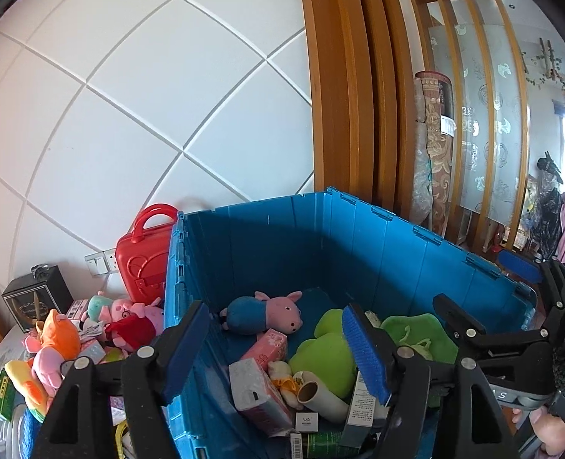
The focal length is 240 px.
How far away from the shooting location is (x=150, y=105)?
54.8 cm

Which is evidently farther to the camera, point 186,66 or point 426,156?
point 426,156

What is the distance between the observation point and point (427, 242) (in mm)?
342

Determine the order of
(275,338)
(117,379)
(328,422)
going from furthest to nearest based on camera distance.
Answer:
(275,338), (328,422), (117,379)

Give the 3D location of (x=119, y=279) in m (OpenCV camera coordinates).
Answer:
(-0.559, 0.166, 0.657)

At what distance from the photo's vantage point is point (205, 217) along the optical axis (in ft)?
1.73

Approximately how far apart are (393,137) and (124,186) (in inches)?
37.53

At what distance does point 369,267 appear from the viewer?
0.48 m

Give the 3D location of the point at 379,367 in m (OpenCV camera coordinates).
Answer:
(0.035, 0.049, 0.069)

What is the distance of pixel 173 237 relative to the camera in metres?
0.38

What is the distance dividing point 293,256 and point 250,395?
16.75 inches

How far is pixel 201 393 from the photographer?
13.8 centimetres

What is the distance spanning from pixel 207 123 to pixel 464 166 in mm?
1332

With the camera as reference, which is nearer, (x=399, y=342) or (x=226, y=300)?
(x=399, y=342)

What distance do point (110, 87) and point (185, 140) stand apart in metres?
0.32

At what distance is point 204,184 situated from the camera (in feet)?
2.33

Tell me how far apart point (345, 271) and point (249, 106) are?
0.58m

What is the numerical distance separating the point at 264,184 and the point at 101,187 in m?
0.54

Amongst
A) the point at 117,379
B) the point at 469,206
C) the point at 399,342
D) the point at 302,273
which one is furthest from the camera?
the point at 469,206

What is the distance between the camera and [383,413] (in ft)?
0.75

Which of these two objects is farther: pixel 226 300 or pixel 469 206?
pixel 469 206

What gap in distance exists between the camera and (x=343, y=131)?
2.422 feet

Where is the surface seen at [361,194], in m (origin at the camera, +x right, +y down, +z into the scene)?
(0.288, -0.129, 0.820)
